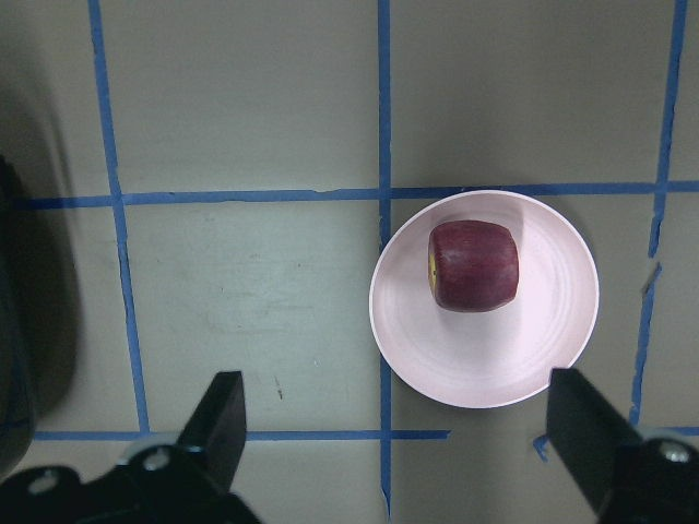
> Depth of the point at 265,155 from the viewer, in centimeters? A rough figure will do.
From the lens, the point at 265,155 is about 45 cm away.
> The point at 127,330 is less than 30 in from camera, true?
yes
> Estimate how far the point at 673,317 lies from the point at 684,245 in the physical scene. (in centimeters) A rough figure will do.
The segment joining the point at 684,245 and the point at 673,317 has a length of 7 cm.
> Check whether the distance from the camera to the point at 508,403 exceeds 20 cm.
yes
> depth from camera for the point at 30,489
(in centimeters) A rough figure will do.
From the viewpoint of this photo, the point at 30,489 is 9 cm away.
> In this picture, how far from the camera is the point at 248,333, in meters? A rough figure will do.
The depth of the point at 248,333 is 0.48 m.
